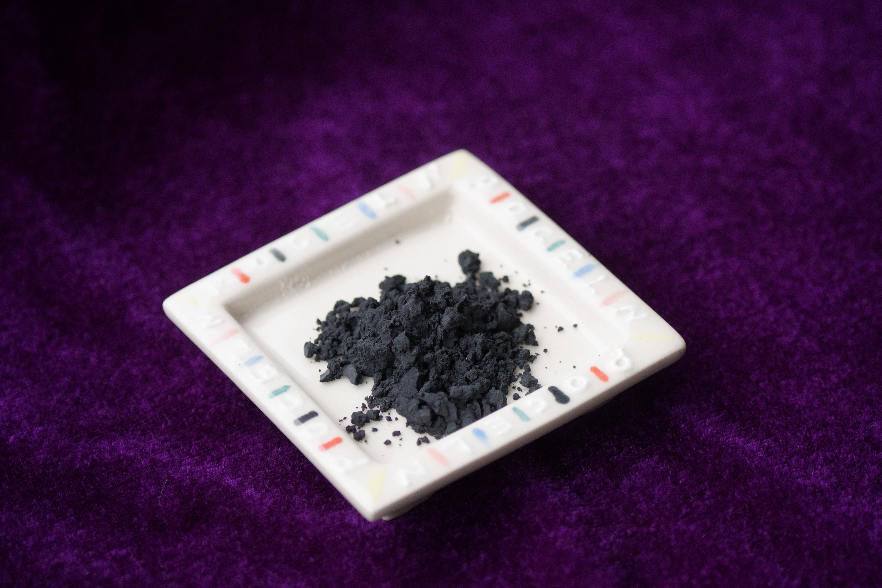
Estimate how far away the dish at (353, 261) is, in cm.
54.6
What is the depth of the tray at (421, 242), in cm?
54.6
